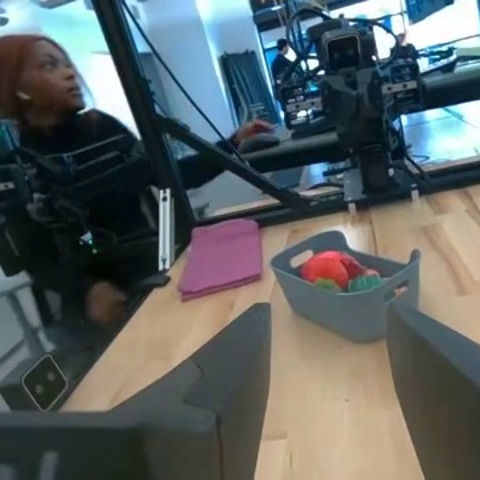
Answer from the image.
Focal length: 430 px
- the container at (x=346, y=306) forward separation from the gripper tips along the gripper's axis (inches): 9.9
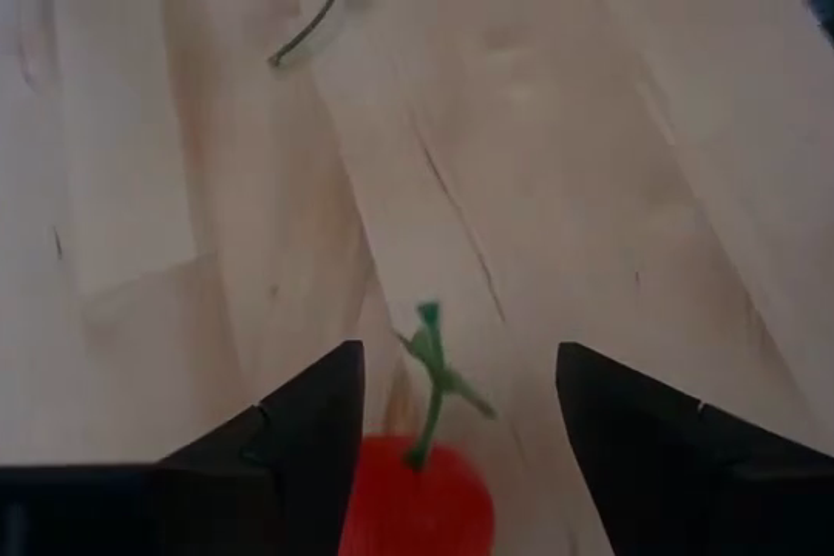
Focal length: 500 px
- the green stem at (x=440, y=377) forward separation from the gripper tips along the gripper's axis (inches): 0.9
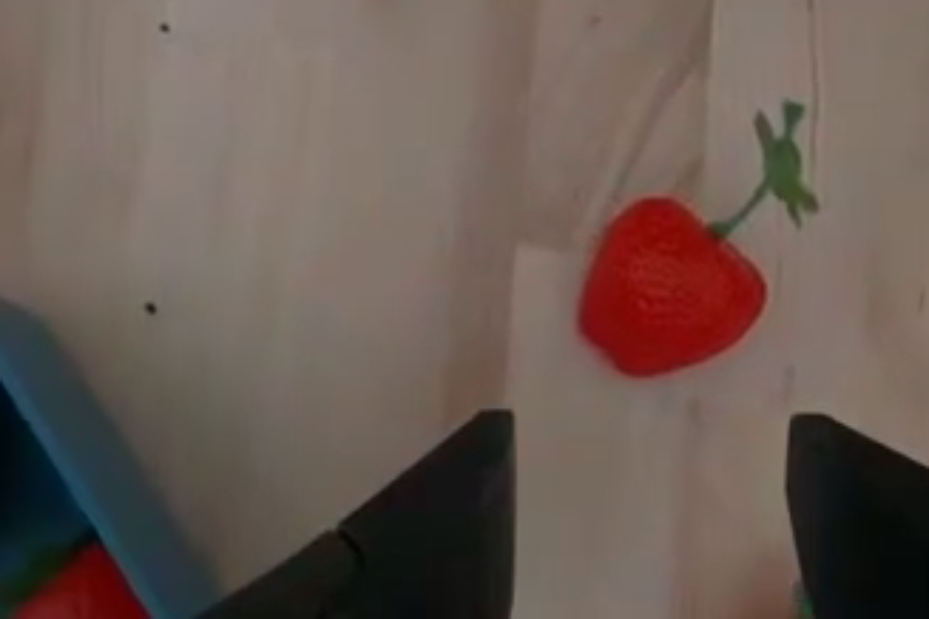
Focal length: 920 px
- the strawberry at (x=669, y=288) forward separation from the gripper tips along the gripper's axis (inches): 3.9
